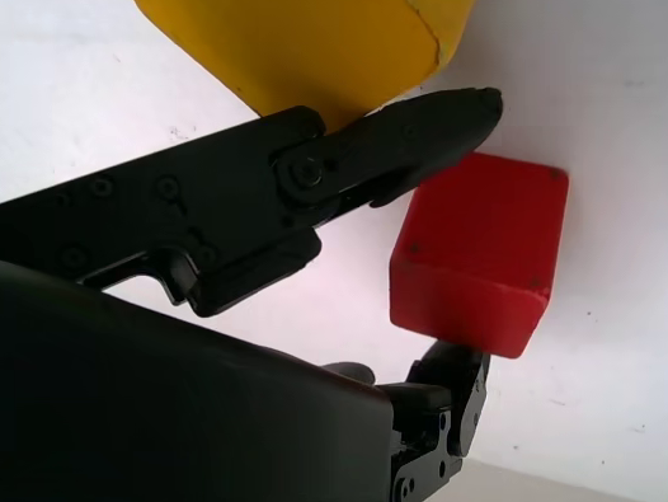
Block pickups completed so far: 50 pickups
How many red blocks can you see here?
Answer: There is one red block.
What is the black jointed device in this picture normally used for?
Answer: Gripping and picking up objects
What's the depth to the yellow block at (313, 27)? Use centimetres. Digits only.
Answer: 9.0
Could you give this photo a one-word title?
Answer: Gripper
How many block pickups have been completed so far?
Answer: 50 pickups
